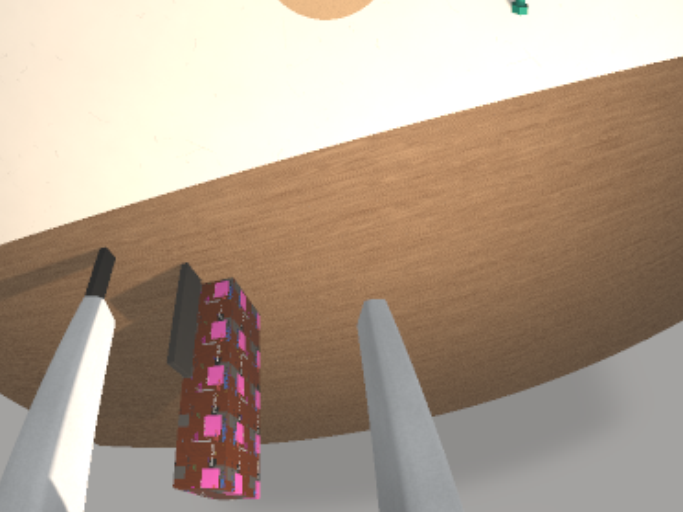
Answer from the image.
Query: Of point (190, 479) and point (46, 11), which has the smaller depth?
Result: Comparing point (190, 479) and point (46, 11), the smaller distance from the camera belongs to point (46, 11).
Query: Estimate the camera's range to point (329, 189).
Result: Looking through the camera, point (329, 189) is about 158.4 cm away.
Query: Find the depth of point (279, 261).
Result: The camera's distance to point (279, 261) comes out to 187.9 cm.
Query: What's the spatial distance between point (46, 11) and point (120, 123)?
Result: The 3D distance between point (46, 11) and point (120, 123) comes to 13.2 cm.
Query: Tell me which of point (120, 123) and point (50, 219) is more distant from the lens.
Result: Comparing how far point (120, 123) and point (50, 219) are from the camera, the farther is point (50, 219).
